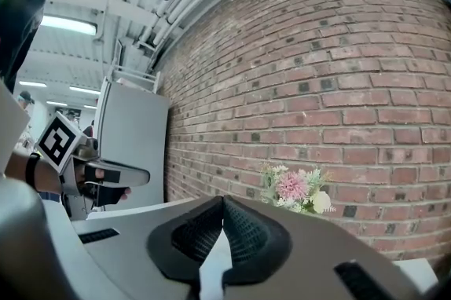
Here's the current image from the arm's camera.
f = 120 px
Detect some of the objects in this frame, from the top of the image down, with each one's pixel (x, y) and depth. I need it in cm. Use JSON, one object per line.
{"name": "white refrigerator", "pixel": [130, 128], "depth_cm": 76.5}
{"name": "pink and white flower bouquet", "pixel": [300, 192], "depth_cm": 19.7}

